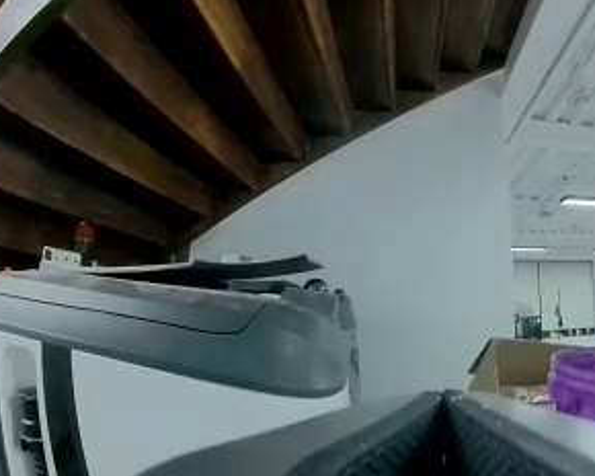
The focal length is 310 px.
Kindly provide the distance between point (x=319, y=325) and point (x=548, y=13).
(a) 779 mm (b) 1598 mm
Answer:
b
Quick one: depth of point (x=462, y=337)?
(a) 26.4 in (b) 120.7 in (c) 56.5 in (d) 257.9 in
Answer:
c
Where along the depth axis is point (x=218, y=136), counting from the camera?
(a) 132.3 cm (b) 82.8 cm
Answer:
a
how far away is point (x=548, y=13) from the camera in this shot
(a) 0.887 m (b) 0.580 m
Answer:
a
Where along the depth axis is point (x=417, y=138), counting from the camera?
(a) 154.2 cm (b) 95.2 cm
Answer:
a
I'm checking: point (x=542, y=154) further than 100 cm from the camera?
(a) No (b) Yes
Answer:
b
